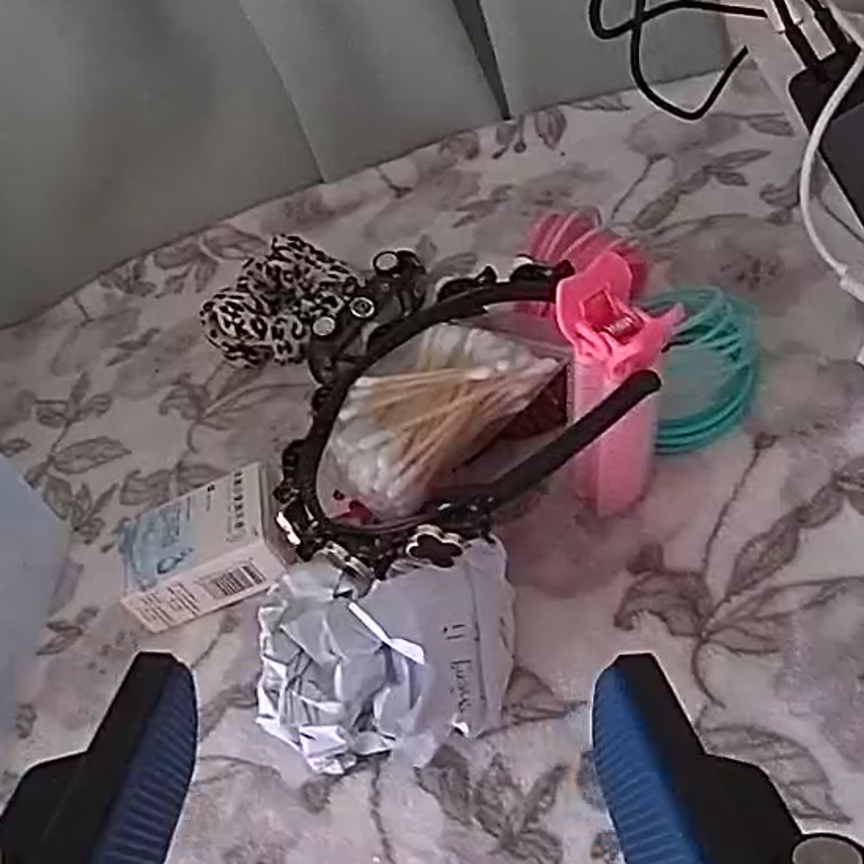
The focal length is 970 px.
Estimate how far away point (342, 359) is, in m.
0.432
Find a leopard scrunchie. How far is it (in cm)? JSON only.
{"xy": [266, 295], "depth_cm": 47.8}
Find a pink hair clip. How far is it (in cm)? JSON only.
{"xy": [605, 381], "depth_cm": 28.1}
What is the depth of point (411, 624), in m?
0.258
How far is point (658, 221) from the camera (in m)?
0.434
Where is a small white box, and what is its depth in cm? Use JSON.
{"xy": [203, 546], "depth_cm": 38.0}
